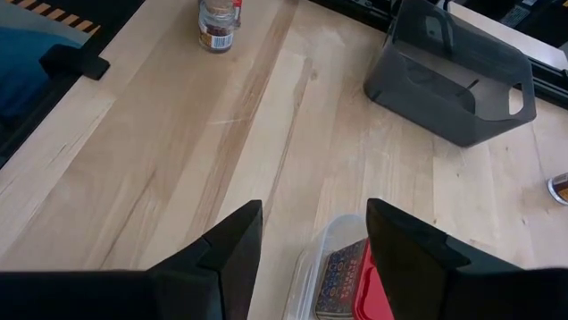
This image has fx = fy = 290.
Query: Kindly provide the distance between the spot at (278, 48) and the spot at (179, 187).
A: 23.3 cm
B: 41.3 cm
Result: A: 23.3 cm
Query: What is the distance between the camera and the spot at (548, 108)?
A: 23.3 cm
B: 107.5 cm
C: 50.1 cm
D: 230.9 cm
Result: C: 50.1 cm
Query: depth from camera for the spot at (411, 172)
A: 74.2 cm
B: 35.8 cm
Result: B: 35.8 cm
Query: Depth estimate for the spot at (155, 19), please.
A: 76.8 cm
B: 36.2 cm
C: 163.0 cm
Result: B: 36.2 cm
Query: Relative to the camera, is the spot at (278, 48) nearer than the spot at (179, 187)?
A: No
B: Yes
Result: A: No
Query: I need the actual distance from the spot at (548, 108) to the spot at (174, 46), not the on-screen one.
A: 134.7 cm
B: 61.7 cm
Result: B: 61.7 cm
